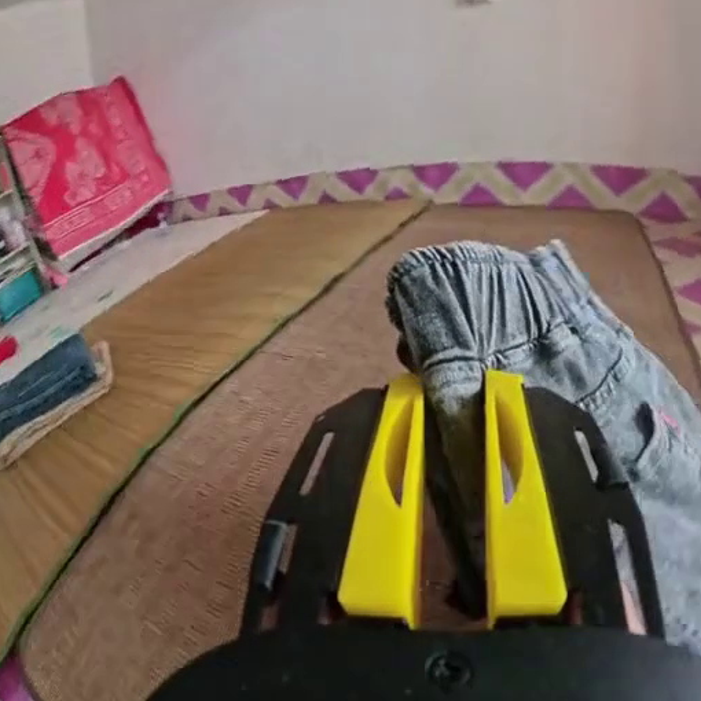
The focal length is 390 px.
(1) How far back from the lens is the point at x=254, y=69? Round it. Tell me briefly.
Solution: 2.2m from the camera.
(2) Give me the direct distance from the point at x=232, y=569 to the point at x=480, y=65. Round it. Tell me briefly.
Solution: Somewhere around 2.3m.
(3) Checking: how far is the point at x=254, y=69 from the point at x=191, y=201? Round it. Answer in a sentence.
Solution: I'd say 1.3m.
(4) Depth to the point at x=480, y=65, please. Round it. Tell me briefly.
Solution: 1.7m, roughly.
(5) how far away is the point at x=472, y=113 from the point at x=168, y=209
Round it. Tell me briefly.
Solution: roughly 2.8m
